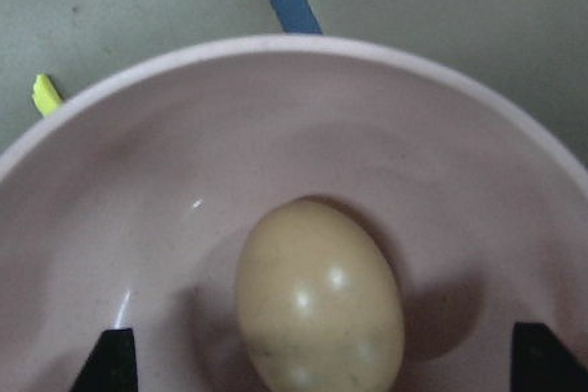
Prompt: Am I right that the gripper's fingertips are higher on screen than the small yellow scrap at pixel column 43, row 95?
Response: No.

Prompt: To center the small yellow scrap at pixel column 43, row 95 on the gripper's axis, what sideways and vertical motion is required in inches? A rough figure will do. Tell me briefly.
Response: Shift 3 inches to the left and 2 inches up.

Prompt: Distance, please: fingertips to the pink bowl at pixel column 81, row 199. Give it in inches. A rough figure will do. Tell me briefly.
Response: 3 inches from the fingertips.

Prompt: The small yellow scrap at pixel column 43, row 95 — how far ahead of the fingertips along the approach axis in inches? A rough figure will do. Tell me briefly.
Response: Estimated 1 inch.

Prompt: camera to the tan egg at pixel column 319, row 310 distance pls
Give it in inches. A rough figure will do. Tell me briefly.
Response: The depth is 6 inches.

